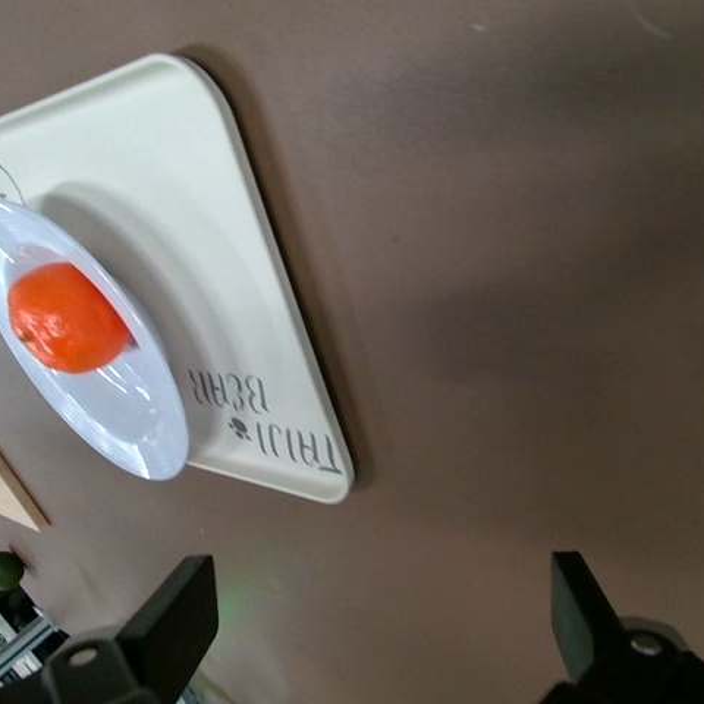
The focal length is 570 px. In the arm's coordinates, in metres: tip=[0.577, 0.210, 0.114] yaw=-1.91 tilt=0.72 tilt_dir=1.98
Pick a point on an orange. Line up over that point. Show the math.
Orange: pixel (62, 319)
Spot straight below the gripper: (540, 368)
Error right in the picture: about -0.290 m
Error up in the picture: about -0.034 m, ignoring height (the point only appears above the landing spot because of the viewpoint)
Picture right, in the arm's axes = (cos(yaw), sin(yaw)) = (cos(-1.91), sin(-1.91)) = (-0.333, -0.943)
Picture up, in the arm's axes = (-sin(yaw), cos(yaw)) = (0.943, -0.333)
Move = error right * picture right + error up * picture up = -0.290 * (-0.333, -0.943) + (-0.034) * (0.943, -0.333) = (0.065, 0.285) m
Goal = tip + move = (0.577, 0.210) + (0.065, 0.285) = (0.642, 0.495) m
Length of the move = sqrt(0.065^2 + 0.285^2) = 0.292 m
Already lined up (within 0.02 m)? 0.292 >= 0.02, so no
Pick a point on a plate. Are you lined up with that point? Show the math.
Plate: pixel (123, 407)
Spot straight below the gripper: (540, 368)
Error right in the picture: about -0.336 m
Error up in the picture: about -0.147 m
Picture right, in the arm's axes = (cos(yaw), sin(yaw)) = (cos(-1.91), sin(-1.91)) = (-0.333, -0.943)
Picture up, in the arm's axes = (-sin(yaw), cos(yaw)) = (0.943, -0.333)
Move = error right * picture right + error up * picture up = -0.336 * (-0.333, -0.943) + (-0.147) * (0.943, -0.333) = (-0.027, 0.366) m
Goal = tip + move = (0.577, 0.210) + (-0.027, 0.366) = (0.550, 0.576) m
Length of the move = sqrt((-0.027)^2 + 0.366^2) = 0.367 m
Lined up (within 0.02 m)? 0.367 >= 0.02, so no
